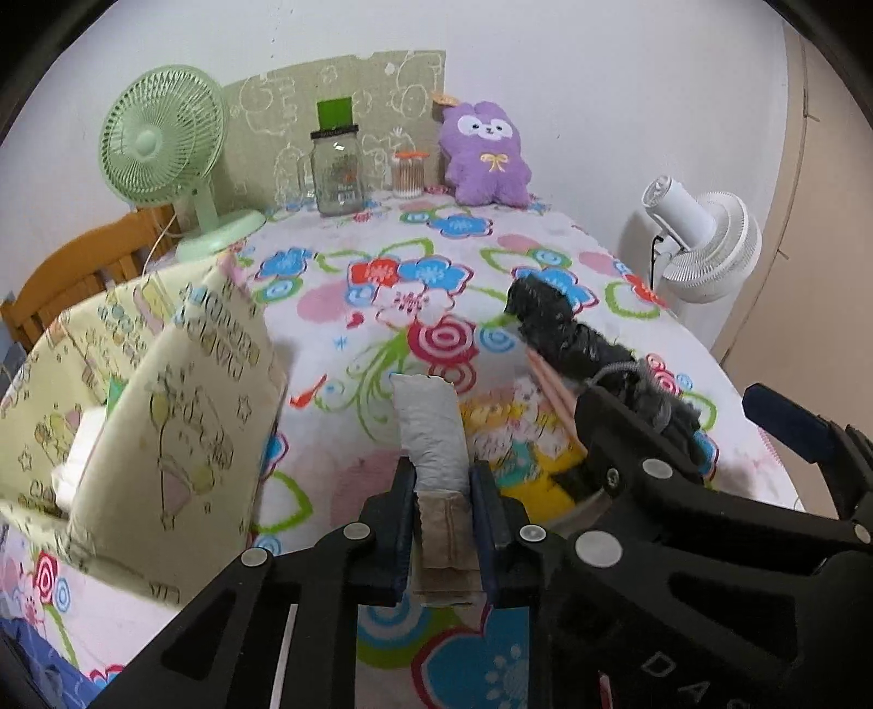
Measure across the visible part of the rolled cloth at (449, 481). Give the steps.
Actual size: about 1.8 cm
Opposite edges: (415, 486), (469, 479)
Apparent size = sqrt((469 - 415)^2 + (486 - 479)^2) = 54 px
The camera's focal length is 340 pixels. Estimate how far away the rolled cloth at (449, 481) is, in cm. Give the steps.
Distance = focal length * actual size / apparent size = 340 * 1.8 / 54 = 11.3 cm
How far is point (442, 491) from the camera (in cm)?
9.7
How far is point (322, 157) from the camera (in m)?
0.375
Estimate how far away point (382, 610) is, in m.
0.115
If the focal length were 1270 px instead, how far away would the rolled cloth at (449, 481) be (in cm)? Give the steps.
Distance = focal length * actual size / apparent size = 1270 * 1.8 / 54 = 42.3 cm
